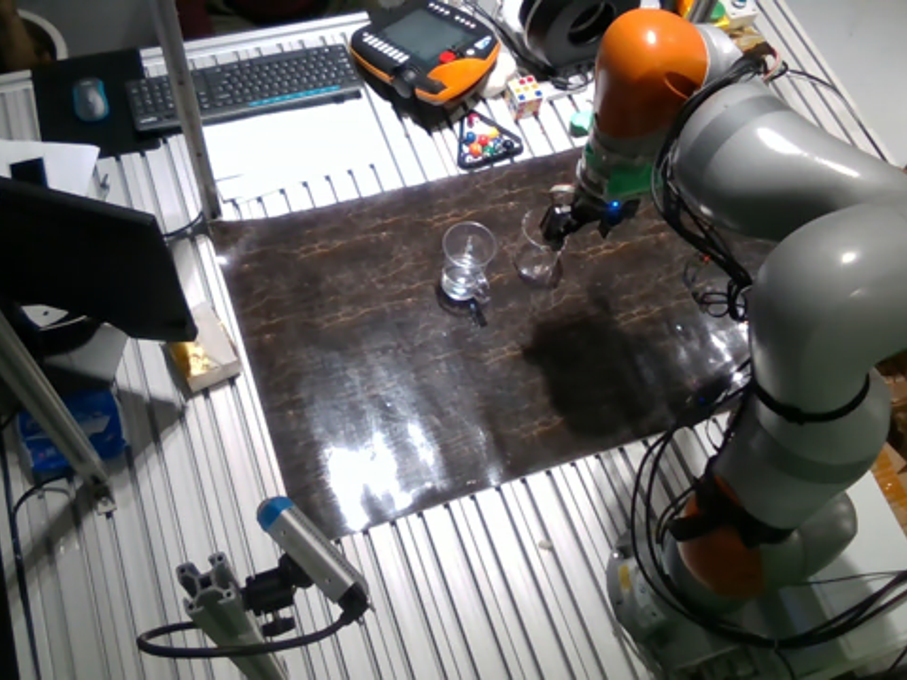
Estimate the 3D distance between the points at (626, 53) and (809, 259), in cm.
36.5
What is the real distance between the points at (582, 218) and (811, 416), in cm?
54.1
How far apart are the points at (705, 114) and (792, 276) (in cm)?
23.5
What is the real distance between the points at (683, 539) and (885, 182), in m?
0.441
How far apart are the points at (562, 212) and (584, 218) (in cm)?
3.8
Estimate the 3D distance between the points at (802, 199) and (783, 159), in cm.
4.2
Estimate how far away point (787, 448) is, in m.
0.848
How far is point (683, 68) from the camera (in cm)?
95.1
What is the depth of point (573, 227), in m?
1.260
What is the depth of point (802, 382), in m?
0.751
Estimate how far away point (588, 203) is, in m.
1.202
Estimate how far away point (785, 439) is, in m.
0.843
